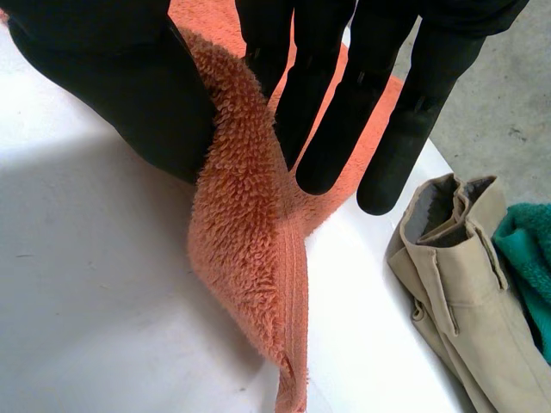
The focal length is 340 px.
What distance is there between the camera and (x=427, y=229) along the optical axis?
31.2 cm

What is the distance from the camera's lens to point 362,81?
12.4 centimetres

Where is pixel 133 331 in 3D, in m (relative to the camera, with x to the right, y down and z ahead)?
(-0.048, 0.044, 0.116)

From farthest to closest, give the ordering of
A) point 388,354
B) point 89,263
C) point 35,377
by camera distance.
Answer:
1. point 388,354
2. point 89,263
3. point 35,377

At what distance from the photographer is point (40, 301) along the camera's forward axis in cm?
10.3

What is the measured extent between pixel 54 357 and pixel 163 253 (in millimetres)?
51

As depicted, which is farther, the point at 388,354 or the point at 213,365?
the point at 388,354

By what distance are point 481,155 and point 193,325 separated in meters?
0.591

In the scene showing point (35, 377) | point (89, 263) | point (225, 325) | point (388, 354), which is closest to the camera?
point (35, 377)

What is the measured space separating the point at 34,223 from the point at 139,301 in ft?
0.144

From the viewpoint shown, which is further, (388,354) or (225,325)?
(388,354)

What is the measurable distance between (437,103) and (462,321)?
148 mm

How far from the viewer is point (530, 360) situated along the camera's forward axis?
203 millimetres

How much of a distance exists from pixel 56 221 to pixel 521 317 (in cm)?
27.5

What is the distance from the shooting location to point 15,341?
95 mm

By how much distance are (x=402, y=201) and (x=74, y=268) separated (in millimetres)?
299

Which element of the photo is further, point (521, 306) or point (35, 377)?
point (521, 306)

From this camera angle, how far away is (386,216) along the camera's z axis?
29.8 centimetres

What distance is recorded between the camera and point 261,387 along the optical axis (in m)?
0.138

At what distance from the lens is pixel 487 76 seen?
1.725 ft

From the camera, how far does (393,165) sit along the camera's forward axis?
120mm

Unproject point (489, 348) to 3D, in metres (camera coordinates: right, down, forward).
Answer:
(0.129, 0.086, 0.199)

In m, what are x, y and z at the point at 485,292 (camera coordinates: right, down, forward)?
(0.125, 0.053, 0.198)
